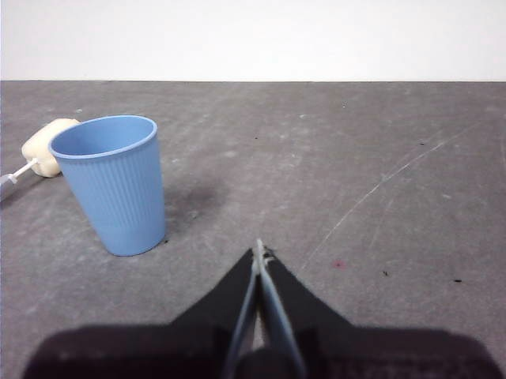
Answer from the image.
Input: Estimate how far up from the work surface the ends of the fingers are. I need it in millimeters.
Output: The drop is 122 mm.
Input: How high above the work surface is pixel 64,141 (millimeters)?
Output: Its height is 100 mm.
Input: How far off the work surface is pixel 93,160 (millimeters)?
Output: It's 102 mm up.
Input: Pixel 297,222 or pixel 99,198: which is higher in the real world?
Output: Pixel 99,198 is higher.
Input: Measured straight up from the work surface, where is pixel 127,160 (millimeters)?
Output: It's 97 mm up.
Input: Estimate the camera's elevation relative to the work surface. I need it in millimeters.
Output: The camera is at 216 mm.
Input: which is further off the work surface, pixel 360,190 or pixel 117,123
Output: It's pixel 117,123.
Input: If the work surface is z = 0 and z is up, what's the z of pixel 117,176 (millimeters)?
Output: It's 86 mm up.
